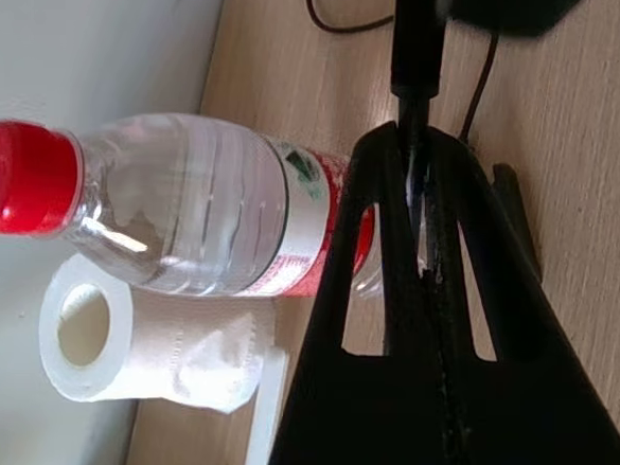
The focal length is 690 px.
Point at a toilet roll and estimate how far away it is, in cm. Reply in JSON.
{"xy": [131, 343], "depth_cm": 33.0}
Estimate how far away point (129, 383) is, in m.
0.340
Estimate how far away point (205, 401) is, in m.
0.391
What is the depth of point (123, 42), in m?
0.435
